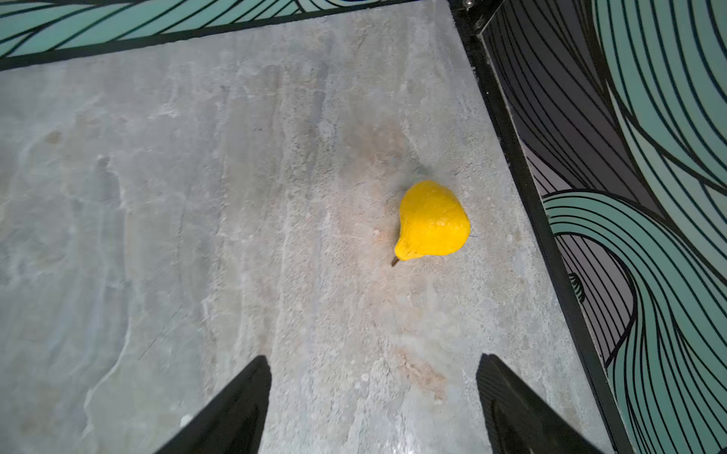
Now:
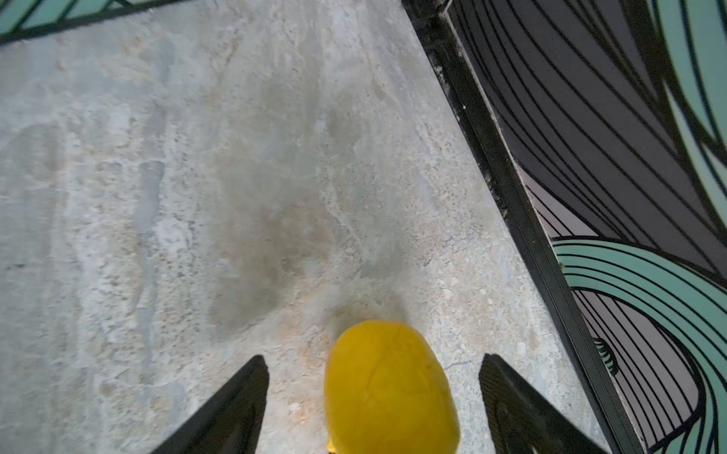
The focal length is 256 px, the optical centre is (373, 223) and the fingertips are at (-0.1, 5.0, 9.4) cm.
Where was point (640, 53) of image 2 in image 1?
[594, 63]
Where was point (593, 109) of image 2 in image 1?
[568, 98]
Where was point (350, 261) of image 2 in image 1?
[412, 162]
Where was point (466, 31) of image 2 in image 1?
[493, 46]
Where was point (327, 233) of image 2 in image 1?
[401, 145]
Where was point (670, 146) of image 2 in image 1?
[610, 119]
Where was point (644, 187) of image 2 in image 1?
[598, 148]
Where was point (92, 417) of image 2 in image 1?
[283, 208]
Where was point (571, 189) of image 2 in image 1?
[555, 155]
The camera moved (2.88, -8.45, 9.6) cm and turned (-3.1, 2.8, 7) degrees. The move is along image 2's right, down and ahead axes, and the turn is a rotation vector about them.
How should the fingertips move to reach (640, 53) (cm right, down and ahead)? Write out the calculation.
In image 1: (594, 63)
Lens distortion: small
Corrected for the turn = (594, 63) rotated by (3.1, -2.8, -7) degrees = (559, 24)
Shift in x = 559 - 640 = -81 px
Pixels from centre = 559 - 373 = 186 px
Depth = (focal length * move right - pixels from centre * move ahead) / shift = (256 * 2.88 - 186 * 9.6) / (-81) = (737.28 - 1785.6) / (-81) = -1048.32 / (-81) = 12.9 cm
Right of the camera ≈ 13.5 cm
Down from the camera ≈ -8.0 cm
Offset = (right, down, depth) - fingertips = (13.5, -8.0, 12.9) - (-0.1, 5.0, 9.4) = (13.6, -13.0, 3.5) cm
If I closed now, would that point be between the fingertips? no
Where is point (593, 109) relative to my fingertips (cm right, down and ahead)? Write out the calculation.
In image 1: (568, 98)
Lens distortion: small
Corrected for the turn = (568, 98) rotated by (3.1, -2.8, -7) degrees = (537, 63)
Shift in x = 537 - 593 = -56 px
Pixels from centre = 537 - 373 = 164 px
Depth = (focal length * move right - pixels from centre * move ahead) / shift = (256 * 2.88 - 164 * 9.6) / (-56) = (737.28 - 1574.4) / (-56) = -837.12 / (-56) = 14.9 cm
Right of the camera ≈ 12.8 cm
Down from the camera ≈ -6.2 cm
Offset = (right, down, depth) - fingertips = (12.8, -6.2, 14.9) - (-0.1, 5.0, 9.4) = (12.9, -11.2, 5.5) cm
If I closed now, would that point be between the fingertips? no
